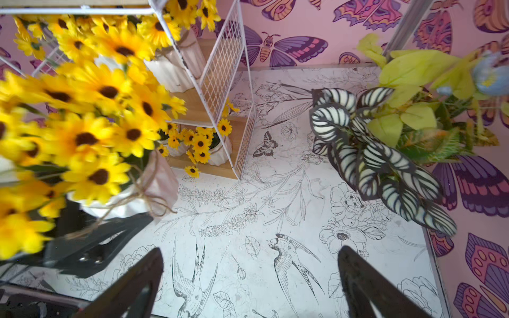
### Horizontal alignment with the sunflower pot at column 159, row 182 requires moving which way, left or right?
Left.

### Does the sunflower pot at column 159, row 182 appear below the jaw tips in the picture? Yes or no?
No.

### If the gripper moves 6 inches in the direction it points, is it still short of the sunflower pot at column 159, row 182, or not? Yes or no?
No.

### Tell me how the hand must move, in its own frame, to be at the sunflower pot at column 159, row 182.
Left by 4.1 inches, then down by 1.1 inches, then forward by 4.2 inches.

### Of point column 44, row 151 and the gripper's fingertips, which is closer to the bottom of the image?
The gripper's fingertips.

